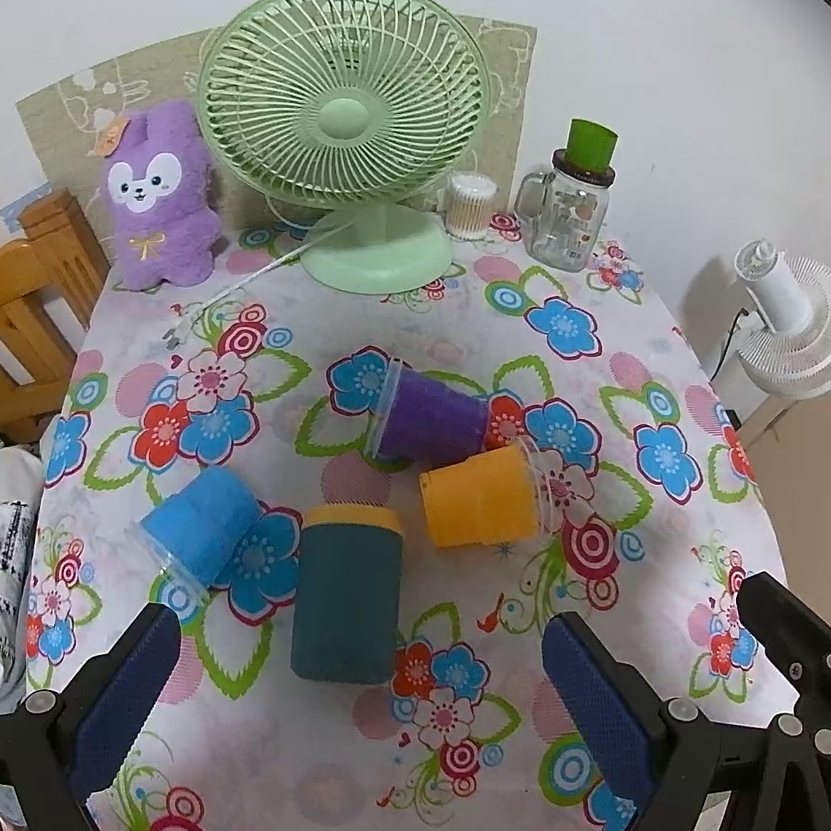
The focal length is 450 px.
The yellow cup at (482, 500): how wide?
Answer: About 0.080 meters
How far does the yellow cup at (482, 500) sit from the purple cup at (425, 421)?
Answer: About 0.069 meters
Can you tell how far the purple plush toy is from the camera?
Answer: About 0.354 meters
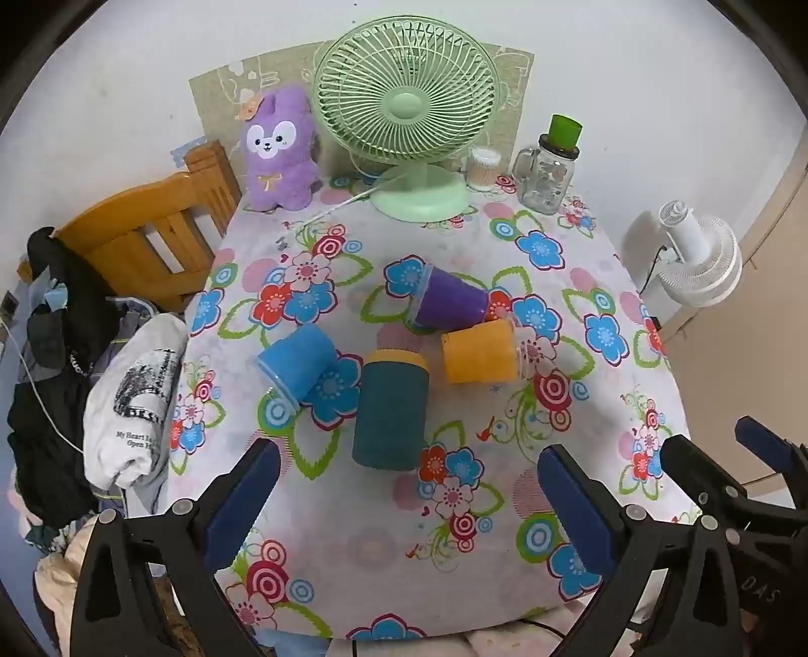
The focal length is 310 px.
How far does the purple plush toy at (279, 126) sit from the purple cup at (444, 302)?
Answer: About 0.400 meters
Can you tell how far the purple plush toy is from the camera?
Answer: About 0.373 meters
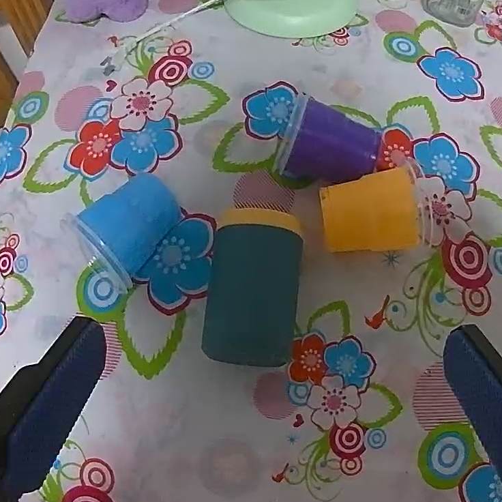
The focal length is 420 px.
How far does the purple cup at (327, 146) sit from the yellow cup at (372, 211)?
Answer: About 0.067 meters
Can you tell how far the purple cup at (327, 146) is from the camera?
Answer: About 0.341 meters
